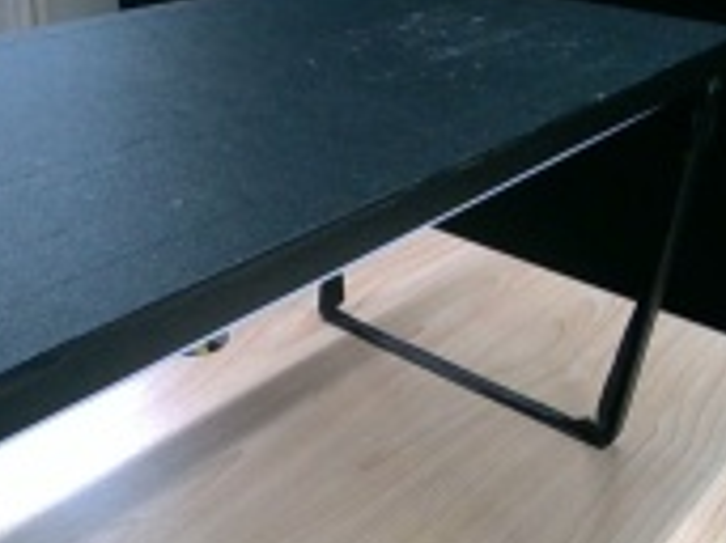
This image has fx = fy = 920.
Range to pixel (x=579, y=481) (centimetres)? Approximately 59.1 cm.
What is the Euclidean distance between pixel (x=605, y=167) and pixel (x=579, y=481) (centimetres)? Approximately 92.9 cm.
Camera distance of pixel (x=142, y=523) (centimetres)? Approximately 51.2 cm.
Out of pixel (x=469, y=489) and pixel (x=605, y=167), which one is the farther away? Pixel (x=605, y=167).
